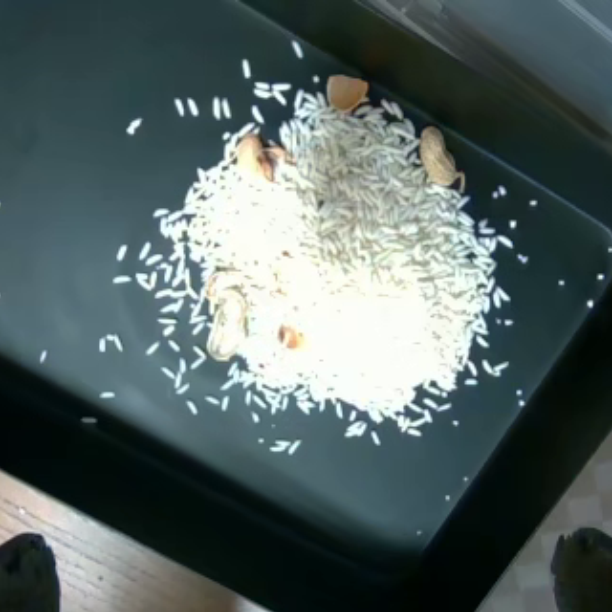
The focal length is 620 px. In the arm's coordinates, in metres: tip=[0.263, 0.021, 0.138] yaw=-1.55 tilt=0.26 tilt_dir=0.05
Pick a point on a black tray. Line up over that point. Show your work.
Black tray: at (324, 528)
Going straight down, the gripper lands at: (302, 359)
Offset right in the picture ≈ 0.010 m
Offset up in the picture ≈ -0.072 m
Picture right, in the arm's axes = (cos(yaw), sin(yaw)) = (cos(-1.55), sin(-1.55)) = (0.021, -1.000)
Picture up, in the arm's axes = (-sin(yaw), cos(yaw)) = (1.000, 0.021)
Move = offset right * picture right + offset up * picture up = 0.010 * (0.021, -1.000) + (-0.072) * (1.000, 0.021) = (-0.072, -0.012) m
Goal = tip + move = (0.263, 0.021) + (-0.072, -0.012) = (0.191, 0.009) m
Distance to move = sqrt((-0.072)^2 + (-0.012)^2) = 0.073 m
Lined up before the move (within 0.02 m)? 0.073 >= 0.02, so no
